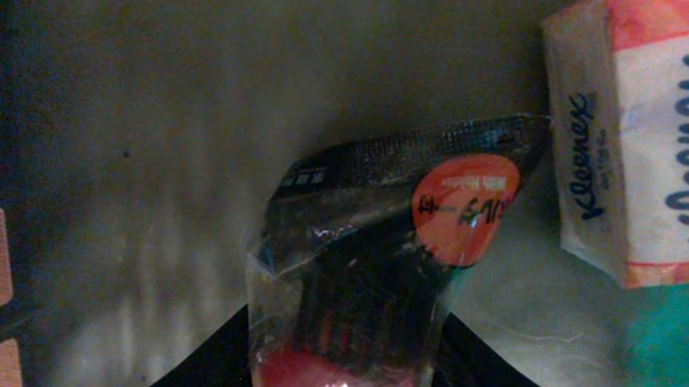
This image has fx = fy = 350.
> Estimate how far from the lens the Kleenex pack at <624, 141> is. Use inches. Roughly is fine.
2
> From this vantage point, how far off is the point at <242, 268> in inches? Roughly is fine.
4
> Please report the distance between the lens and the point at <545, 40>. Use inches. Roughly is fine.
3
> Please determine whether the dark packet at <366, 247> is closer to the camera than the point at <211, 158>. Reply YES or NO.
YES
